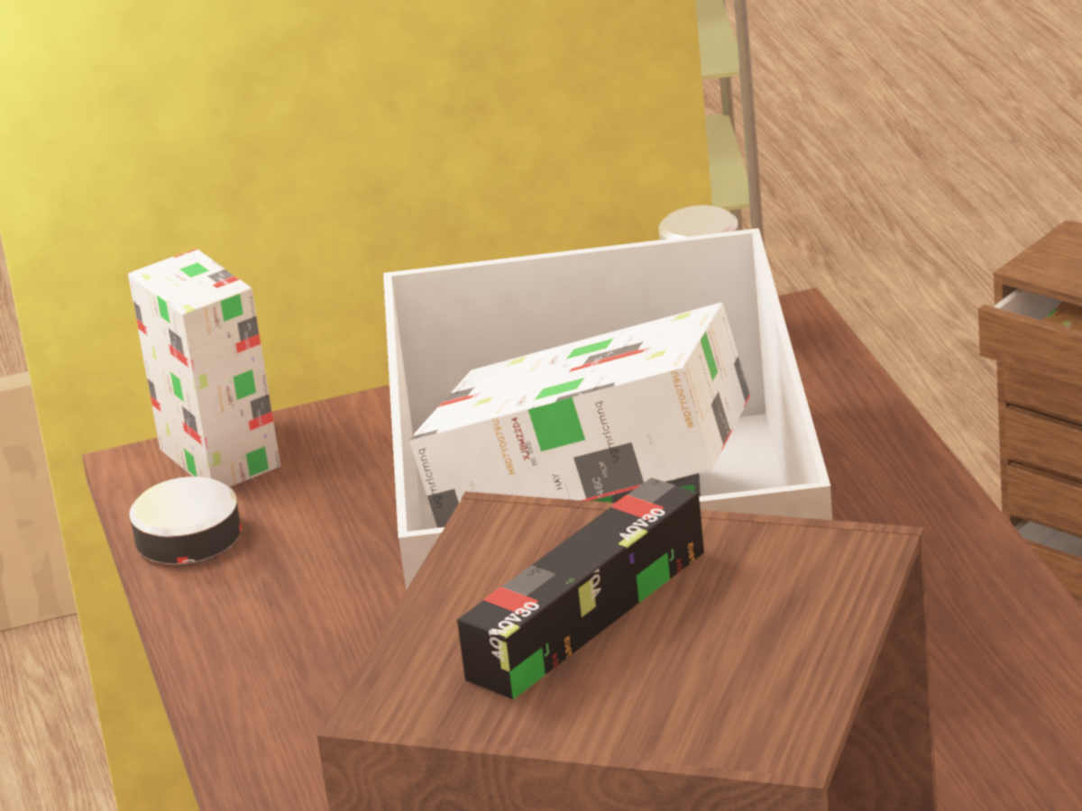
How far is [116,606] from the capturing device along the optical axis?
3247 mm

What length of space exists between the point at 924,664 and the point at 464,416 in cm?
43.5

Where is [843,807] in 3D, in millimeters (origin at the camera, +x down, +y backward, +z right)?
(266, -2193, 200)

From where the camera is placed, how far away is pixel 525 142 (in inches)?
123.61

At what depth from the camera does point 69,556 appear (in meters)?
3.206

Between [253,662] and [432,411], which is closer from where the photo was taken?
[253,662]

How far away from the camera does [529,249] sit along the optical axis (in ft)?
10.477

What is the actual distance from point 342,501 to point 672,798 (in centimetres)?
83.3

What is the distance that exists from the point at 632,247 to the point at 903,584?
26.34 inches

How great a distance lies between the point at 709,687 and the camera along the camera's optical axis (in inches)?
76.65

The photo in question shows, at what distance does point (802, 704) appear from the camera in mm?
1923

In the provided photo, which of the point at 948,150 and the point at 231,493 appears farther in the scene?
the point at 948,150

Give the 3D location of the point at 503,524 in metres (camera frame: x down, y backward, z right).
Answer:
(0.076, -2.126, -0.024)

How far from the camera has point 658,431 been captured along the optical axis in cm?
233.4

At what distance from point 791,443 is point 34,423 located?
1821 millimetres

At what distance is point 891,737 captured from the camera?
2.152m

